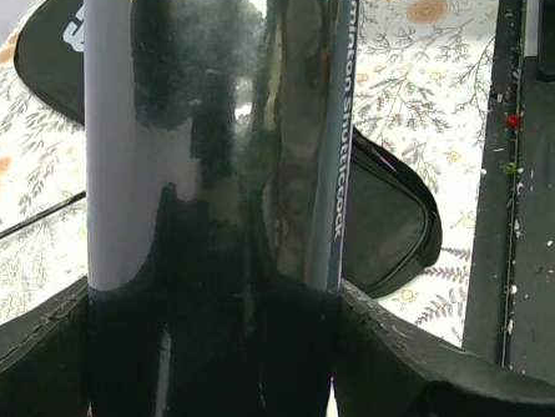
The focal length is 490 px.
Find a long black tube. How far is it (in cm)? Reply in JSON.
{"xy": [221, 25], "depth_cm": 9.1}
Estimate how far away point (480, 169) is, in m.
0.378
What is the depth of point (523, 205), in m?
0.350
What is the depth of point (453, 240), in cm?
35.5
